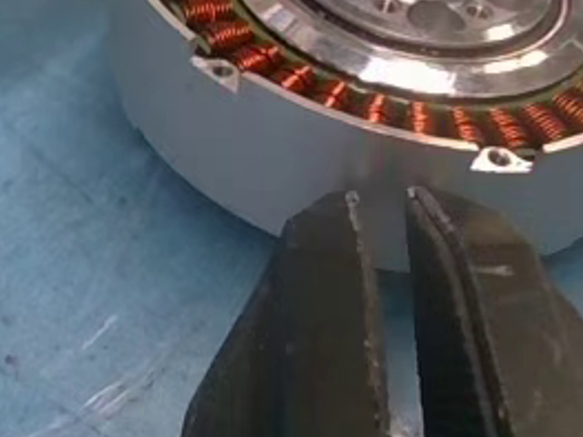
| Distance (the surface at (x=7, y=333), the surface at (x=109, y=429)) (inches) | 0.7 |
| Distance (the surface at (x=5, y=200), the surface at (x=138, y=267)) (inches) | 0.8 |
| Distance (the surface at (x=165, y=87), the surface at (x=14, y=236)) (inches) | 1.1 |
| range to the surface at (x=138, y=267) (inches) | 4.5 |
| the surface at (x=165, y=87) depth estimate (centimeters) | 10.6 |
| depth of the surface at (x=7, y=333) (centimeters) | 10.4 |
